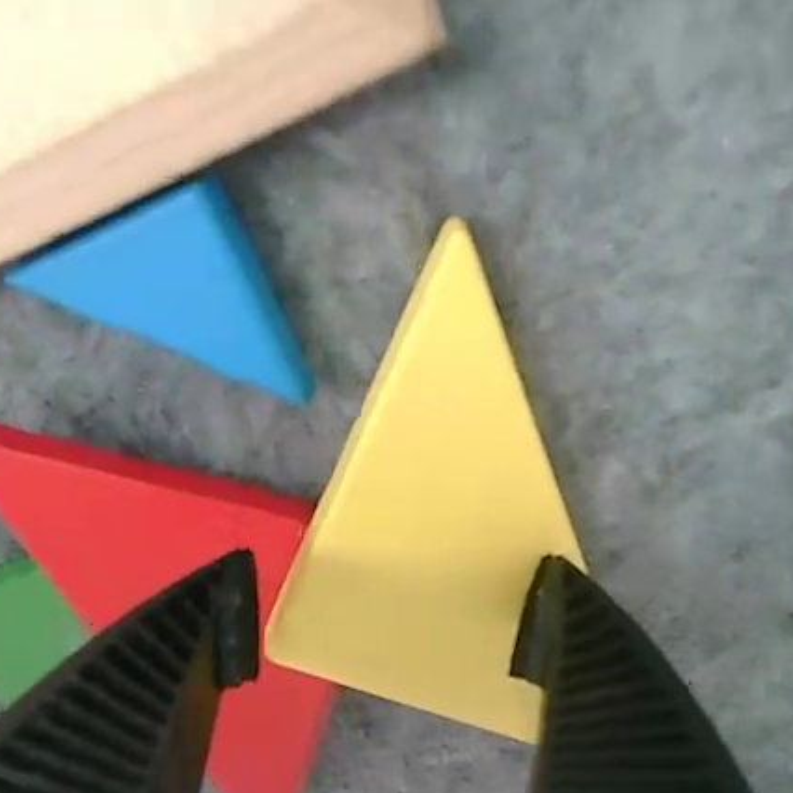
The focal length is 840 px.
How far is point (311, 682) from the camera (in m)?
0.135
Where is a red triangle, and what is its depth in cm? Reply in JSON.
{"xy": [118, 525], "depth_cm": 12.9}
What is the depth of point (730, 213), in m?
0.095
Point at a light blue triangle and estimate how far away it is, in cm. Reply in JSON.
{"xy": [166, 270], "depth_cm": 10.7}
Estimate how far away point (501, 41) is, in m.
0.093
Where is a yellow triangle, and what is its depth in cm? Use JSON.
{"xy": [440, 516], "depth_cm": 11.5}
